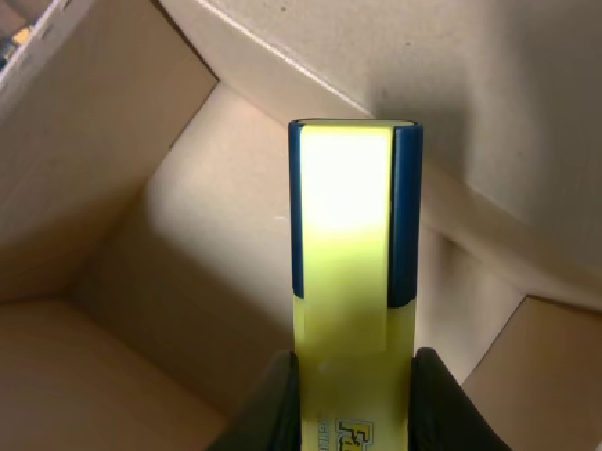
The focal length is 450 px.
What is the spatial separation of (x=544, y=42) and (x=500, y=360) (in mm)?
131

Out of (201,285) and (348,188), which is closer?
(348,188)

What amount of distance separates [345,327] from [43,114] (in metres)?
0.122

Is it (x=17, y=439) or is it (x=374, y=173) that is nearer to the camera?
(x=374, y=173)

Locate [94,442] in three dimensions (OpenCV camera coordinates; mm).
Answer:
(-66, 70, 153)

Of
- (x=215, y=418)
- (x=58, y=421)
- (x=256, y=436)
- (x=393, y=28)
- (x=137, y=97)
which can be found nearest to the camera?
(x=256, y=436)

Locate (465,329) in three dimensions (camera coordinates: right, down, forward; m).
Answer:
(0.077, 0.049, 0.204)

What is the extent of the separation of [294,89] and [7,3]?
187mm

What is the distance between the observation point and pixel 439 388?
0.075 meters

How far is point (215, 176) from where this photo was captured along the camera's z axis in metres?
0.224

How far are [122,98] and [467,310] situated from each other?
171 mm

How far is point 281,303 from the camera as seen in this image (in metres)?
0.216

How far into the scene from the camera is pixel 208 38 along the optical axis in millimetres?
156

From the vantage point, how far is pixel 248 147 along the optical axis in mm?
222

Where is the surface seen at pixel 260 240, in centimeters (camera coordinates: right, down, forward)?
(-1.9, 0.7, 21.9)

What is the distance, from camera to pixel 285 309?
0.216 m

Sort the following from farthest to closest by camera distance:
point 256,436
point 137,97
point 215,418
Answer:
point 215,418
point 137,97
point 256,436

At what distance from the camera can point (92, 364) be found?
0.631ft

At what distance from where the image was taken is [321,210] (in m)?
0.077

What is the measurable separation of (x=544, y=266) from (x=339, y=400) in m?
0.090

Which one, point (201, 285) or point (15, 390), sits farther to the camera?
point (201, 285)

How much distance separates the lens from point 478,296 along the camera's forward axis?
20.4 cm

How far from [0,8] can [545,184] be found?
26.9cm
